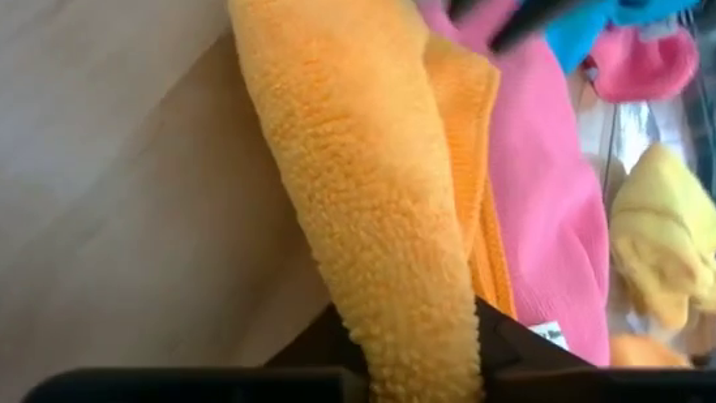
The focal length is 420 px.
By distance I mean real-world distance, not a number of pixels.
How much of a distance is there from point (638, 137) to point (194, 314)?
0.413 meters

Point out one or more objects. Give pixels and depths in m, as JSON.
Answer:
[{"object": "folded orange towel", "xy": [356, 191], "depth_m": 0.075}]

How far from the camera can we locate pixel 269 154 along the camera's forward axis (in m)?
0.111

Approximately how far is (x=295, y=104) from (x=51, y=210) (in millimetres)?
48

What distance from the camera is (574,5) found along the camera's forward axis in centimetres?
9.2

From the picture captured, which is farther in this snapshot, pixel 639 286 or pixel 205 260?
pixel 639 286

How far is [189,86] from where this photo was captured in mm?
98

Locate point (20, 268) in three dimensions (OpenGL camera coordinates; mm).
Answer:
(-59, -12, -74)

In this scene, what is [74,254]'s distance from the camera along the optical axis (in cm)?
8.0

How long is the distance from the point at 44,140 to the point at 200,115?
31mm

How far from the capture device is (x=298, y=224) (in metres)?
0.115

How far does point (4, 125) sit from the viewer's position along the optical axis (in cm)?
7.4

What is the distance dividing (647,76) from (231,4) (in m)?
0.312

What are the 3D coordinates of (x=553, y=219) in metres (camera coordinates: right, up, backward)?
(0.081, -0.008, -0.173)

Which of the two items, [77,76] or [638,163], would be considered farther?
[638,163]

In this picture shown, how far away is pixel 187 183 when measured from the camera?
0.096 meters

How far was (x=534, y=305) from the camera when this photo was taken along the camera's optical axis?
0.493 ft

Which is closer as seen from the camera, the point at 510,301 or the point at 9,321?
the point at 9,321
